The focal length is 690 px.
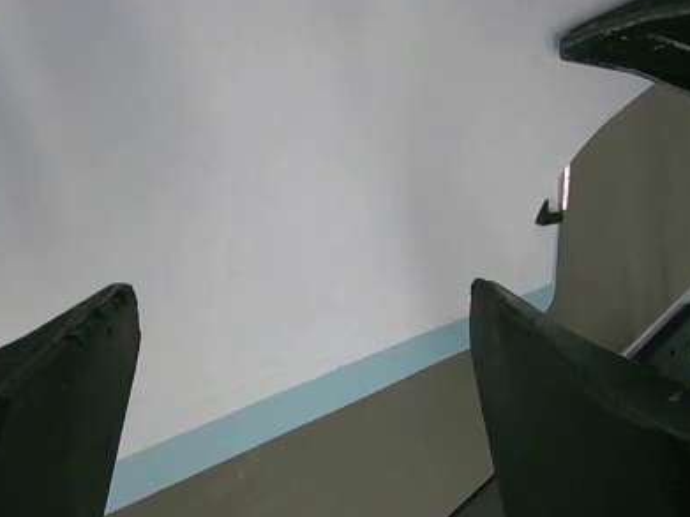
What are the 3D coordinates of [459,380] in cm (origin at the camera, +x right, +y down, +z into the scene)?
(6.2, 6.6, 38.5)

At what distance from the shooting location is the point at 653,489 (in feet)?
0.24

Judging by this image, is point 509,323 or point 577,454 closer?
point 577,454

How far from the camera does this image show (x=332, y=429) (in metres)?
0.33

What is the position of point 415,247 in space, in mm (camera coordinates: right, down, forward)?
(33, -5, 334)

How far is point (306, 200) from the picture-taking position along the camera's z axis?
284mm

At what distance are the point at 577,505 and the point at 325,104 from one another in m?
0.21

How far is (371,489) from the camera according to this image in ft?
1.18

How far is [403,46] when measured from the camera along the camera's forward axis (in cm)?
29.4

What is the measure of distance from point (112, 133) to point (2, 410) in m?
0.16

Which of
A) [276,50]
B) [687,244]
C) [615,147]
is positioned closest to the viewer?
[276,50]

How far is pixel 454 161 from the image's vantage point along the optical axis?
1.101 feet

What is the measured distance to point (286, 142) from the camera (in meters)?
0.27

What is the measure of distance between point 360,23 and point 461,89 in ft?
0.21

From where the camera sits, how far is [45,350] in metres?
0.10

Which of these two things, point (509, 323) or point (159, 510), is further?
point (159, 510)

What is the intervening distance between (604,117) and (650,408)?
25.2 cm

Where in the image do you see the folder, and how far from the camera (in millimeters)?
[323,392], 320 millimeters
